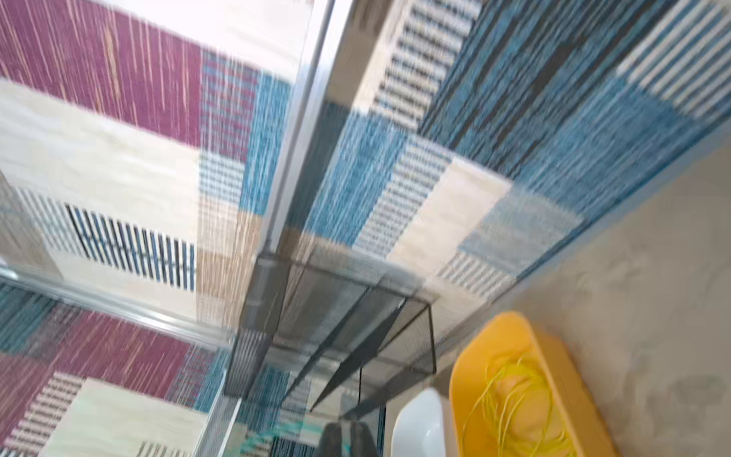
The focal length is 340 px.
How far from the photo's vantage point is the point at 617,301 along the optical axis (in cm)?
37.3

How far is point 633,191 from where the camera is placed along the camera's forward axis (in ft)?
1.415

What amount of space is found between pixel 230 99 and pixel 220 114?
2.6cm

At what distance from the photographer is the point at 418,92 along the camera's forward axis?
391 millimetres

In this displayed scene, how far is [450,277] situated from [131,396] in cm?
70.2

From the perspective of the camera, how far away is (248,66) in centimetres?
38.0

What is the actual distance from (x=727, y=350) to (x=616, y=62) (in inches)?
10.01

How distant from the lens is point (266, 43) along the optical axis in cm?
36.5

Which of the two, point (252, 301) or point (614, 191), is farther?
point (252, 301)

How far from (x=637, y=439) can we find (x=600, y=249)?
0.630 ft

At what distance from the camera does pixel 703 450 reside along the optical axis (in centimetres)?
26.4

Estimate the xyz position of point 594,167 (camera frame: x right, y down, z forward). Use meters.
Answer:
(0.270, -0.066, 0.421)

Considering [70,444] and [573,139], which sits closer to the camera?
[573,139]

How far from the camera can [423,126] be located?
418 millimetres

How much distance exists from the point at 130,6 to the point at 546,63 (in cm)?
42.4

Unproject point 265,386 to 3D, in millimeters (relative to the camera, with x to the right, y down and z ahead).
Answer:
(-247, 365, 796)

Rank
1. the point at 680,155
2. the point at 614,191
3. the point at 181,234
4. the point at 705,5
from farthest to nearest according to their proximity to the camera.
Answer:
the point at 181,234
the point at 614,191
the point at 680,155
the point at 705,5

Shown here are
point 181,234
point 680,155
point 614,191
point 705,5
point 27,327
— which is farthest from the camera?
point 27,327

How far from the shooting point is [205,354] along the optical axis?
2.589 ft

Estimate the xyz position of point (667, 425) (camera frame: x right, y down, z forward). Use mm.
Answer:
(255, 157, 290)

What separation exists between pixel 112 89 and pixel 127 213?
0.217 m

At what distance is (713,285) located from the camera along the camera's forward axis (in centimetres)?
30.1

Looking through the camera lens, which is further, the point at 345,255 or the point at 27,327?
the point at 27,327
